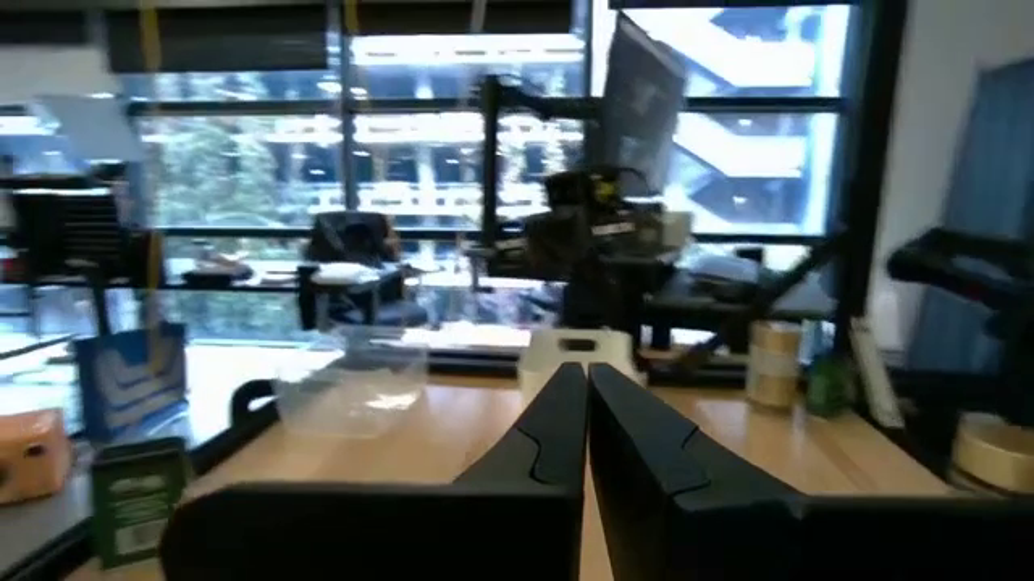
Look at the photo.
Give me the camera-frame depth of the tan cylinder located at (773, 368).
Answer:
Measured from the camera, the tan cylinder located at (773, 368) is 64 cm away.
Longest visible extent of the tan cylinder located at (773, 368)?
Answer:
At full length, the tan cylinder located at (773, 368) measures close to 11 cm.
